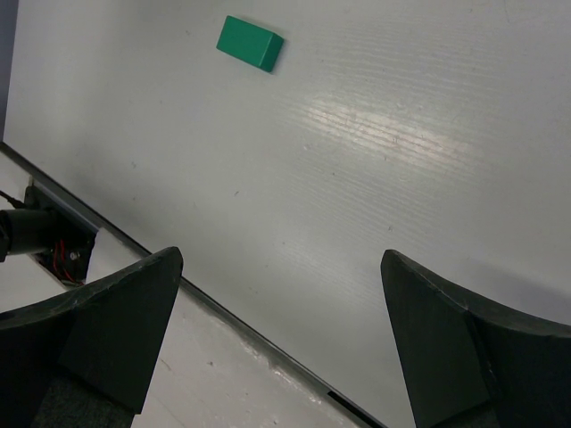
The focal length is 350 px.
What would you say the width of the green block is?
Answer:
29 mm
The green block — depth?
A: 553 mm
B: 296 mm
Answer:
B: 296 mm
